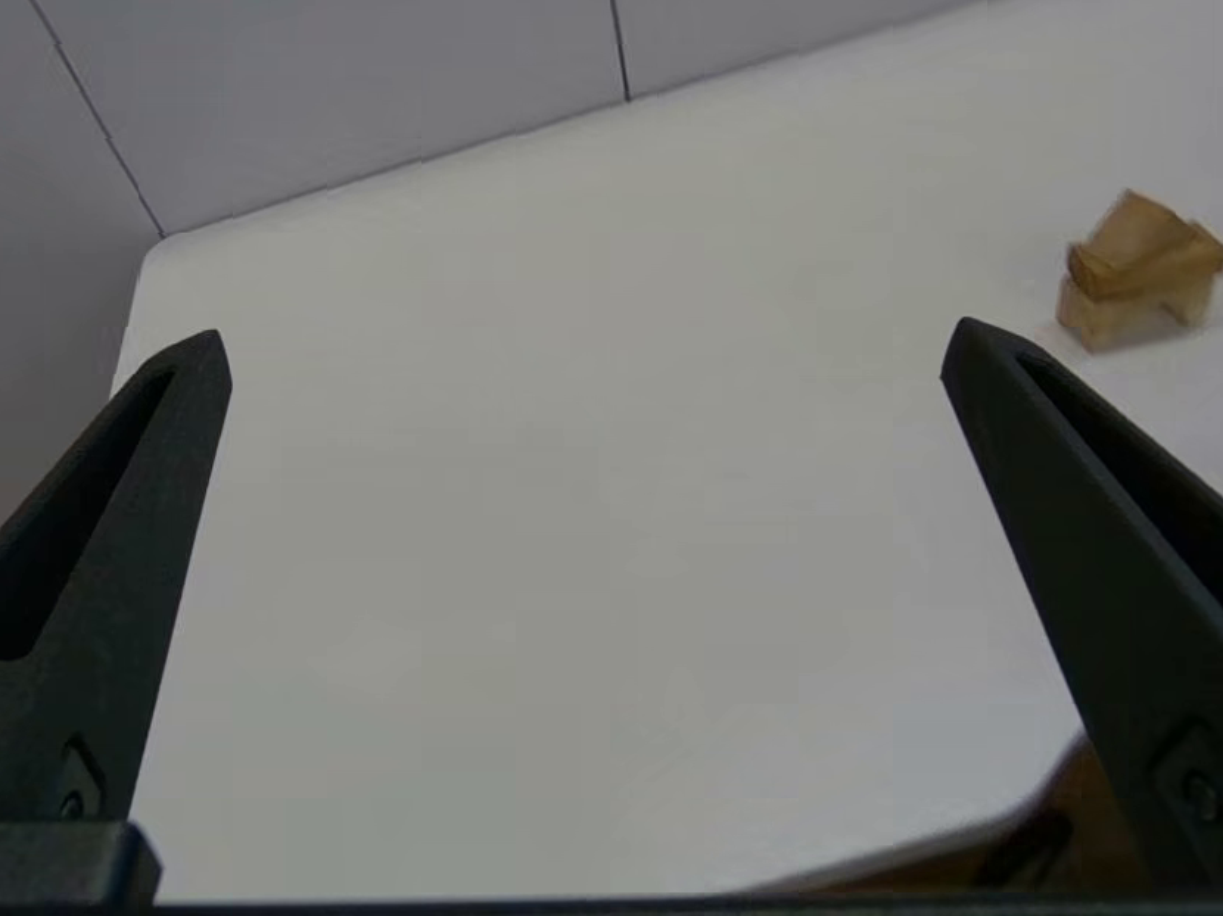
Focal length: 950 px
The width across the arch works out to 77 mm.
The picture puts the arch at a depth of 460 mm.
